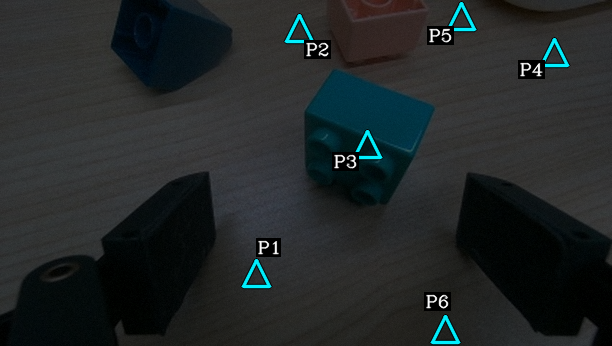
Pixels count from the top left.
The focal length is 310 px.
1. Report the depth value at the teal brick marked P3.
85 mm
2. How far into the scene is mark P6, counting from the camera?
90 mm
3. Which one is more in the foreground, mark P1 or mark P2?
mark P1
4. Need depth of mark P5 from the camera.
156 mm
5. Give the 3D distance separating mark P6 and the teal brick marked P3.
58 mm
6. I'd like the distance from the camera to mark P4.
144 mm
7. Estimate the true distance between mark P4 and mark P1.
164 mm
